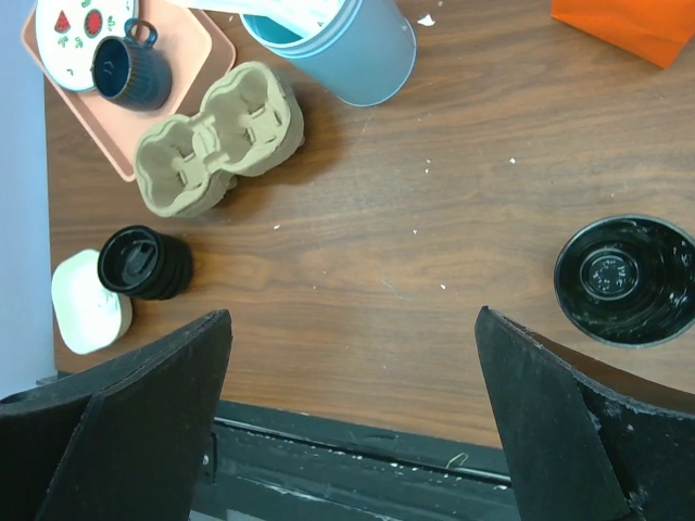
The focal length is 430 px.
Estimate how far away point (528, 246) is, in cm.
40.8
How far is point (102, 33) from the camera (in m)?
0.596
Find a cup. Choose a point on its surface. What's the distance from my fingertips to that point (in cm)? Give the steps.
Where the fingertips would meet: pixel (352, 318), depth ≈ 14.9 cm
Cup: pixel (131, 73), depth ≈ 50.3 cm
Ahead = object depth - fingertip depth = 50.3 - 14.9 = 35.4 cm
Right of the fingertips ≈ -26.6 cm
Down from the fingertips ≈ -24.9 cm
Total distance = √(ahead² + right² + down²) = √(35.4² + (-26.6)² + (-24.9)²) = 50.8 cm
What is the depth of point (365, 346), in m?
0.481
